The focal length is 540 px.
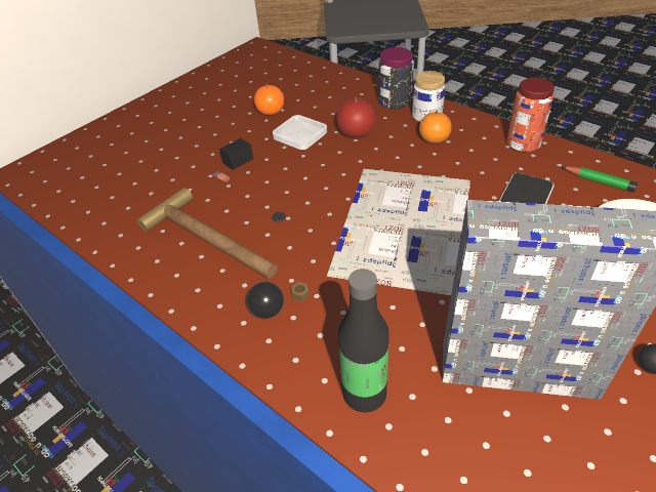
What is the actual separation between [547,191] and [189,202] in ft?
2.220

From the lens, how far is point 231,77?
1396 mm

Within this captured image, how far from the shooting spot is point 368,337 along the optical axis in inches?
23.78

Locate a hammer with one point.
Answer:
(204,232)

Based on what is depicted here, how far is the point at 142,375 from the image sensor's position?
2.474 ft

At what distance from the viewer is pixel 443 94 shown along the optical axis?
1.151 meters

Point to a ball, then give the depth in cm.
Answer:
(264, 299), 79.1 cm

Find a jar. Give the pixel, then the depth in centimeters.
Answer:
[530,114], 102.9 centimeters

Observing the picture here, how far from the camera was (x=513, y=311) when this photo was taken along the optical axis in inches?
23.94

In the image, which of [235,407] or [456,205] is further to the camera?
[456,205]

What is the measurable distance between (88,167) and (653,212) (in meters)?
1.039

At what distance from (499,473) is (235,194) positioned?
67.4 centimetres

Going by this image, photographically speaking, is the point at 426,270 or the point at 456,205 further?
the point at 456,205

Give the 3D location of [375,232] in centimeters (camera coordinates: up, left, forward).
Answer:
(2.5, -8.4, 95.2)

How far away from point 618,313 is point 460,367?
8.03 inches

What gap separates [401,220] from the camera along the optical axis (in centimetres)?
96.9

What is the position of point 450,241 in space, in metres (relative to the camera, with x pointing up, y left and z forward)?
(0.008, -0.211, 0.926)

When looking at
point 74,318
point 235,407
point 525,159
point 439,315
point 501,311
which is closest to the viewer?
point 235,407

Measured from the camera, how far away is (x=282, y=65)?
1.428m

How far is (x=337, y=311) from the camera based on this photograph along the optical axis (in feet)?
2.730
